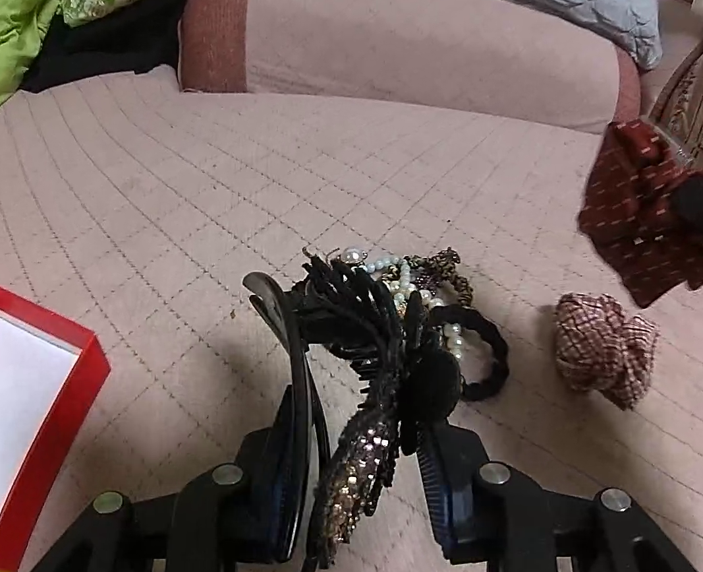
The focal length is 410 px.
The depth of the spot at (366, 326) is 0.113 m.
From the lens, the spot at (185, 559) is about 0.052 m away.
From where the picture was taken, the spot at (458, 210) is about 0.332 m away.
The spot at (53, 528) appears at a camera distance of 0.121 m.
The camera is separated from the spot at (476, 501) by 0.070 m.
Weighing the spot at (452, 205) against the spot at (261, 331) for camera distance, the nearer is the spot at (261, 331).
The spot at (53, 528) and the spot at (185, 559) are 0.142 m apart.
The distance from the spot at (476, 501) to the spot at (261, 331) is 0.168 m.
